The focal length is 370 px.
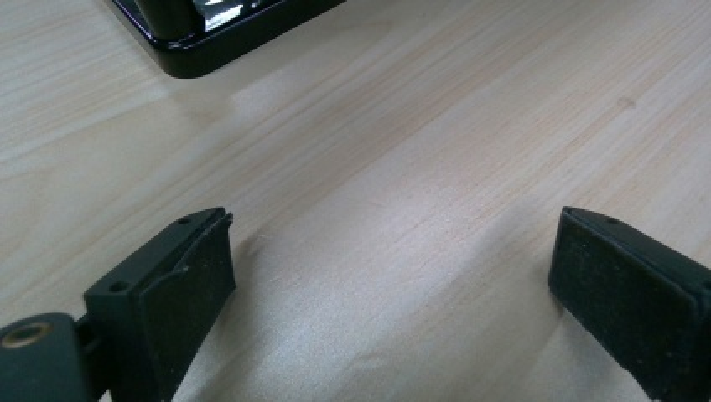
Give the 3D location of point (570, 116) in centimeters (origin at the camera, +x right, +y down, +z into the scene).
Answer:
(7.6, -3.0, 12.7)

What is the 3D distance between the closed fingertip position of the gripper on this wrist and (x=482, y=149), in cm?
4.1

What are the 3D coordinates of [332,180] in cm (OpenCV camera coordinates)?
(-0.7, -0.7, 11.4)

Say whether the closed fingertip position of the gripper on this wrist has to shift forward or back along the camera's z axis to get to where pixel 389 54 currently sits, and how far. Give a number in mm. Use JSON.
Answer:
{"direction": "forward", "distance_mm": 27}

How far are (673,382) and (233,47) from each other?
151 mm

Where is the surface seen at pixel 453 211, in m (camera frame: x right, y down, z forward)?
(0.029, 0.003, 0.110)

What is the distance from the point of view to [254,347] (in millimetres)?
92

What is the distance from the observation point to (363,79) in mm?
134

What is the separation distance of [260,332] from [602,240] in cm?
8.1

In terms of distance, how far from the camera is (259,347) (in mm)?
92

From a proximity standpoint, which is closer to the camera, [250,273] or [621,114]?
[250,273]

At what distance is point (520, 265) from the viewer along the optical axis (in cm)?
10.2

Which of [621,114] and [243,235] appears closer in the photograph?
[243,235]

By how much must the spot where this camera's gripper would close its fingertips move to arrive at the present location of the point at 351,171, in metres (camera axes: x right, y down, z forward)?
(-0.011, -0.017, 0.003)

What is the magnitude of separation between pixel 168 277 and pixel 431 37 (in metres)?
0.13

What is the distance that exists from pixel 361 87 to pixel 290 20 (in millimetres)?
43

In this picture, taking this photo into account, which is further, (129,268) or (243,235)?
(243,235)

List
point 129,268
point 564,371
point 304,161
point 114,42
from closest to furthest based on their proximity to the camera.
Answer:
1. point 129,268
2. point 564,371
3. point 304,161
4. point 114,42

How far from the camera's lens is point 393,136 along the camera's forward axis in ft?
0.40

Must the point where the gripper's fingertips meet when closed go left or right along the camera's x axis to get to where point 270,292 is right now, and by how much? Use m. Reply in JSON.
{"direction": "left", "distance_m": 0.033}

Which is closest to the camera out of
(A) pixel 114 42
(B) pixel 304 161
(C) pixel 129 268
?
(C) pixel 129 268

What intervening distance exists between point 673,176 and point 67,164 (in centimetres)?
19.4

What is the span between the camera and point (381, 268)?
10.2 cm

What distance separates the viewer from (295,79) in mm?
134

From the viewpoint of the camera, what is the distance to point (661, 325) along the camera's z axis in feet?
0.20

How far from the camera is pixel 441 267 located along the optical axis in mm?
102

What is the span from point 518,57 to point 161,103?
13.4 cm
